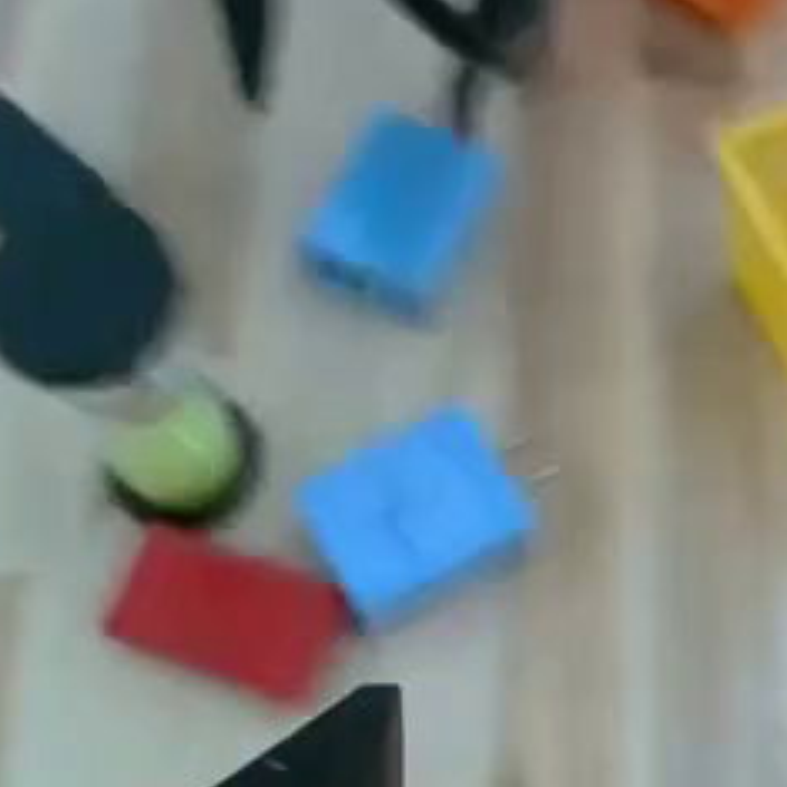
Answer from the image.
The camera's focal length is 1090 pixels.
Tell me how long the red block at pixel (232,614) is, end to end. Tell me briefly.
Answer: My estimate is 6.2 centimetres.
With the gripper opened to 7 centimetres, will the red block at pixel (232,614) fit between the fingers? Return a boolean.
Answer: True
